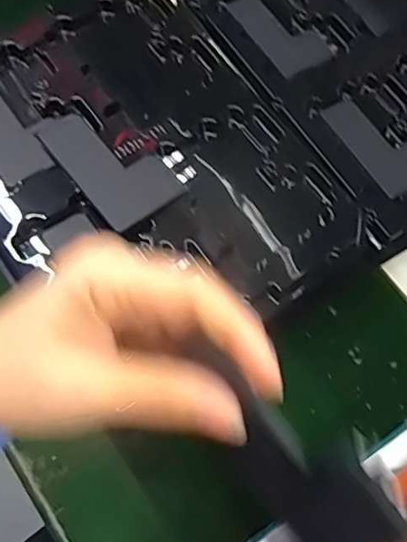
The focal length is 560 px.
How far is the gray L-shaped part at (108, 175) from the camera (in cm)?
37.5
